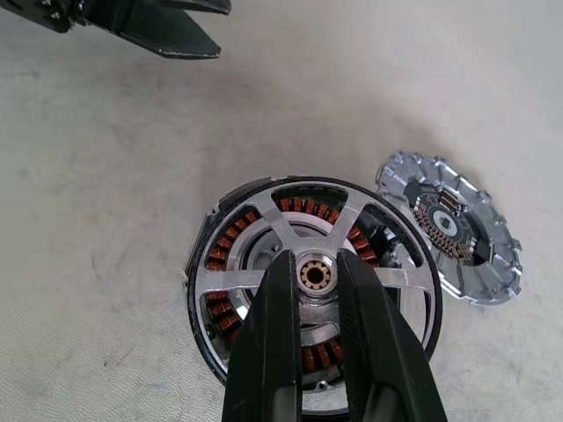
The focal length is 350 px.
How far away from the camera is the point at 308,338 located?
0.337ft

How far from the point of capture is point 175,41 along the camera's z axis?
0.561 feet

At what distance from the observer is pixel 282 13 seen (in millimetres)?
274

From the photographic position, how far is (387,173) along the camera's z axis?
174mm

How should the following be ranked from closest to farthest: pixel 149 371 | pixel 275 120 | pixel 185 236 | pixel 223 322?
pixel 223 322
pixel 149 371
pixel 185 236
pixel 275 120

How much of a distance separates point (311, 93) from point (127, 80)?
0.116m

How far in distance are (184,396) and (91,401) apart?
0.114 ft

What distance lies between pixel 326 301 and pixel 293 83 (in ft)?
0.559

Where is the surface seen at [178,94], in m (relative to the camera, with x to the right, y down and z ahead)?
(-0.060, -0.069, 0.210)

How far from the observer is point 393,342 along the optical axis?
67 mm

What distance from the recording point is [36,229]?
15.5cm

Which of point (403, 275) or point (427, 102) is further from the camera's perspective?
point (427, 102)

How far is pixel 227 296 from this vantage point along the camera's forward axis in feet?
0.354

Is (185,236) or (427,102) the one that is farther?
(427,102)

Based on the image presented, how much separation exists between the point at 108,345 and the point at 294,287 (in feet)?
0.335

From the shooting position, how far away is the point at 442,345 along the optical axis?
16.3cm

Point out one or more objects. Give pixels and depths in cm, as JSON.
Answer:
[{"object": "housing", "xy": [230, 265], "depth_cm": 11.2}]

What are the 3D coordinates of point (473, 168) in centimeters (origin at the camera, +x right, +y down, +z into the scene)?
(12.4, -2.5, 21.8)
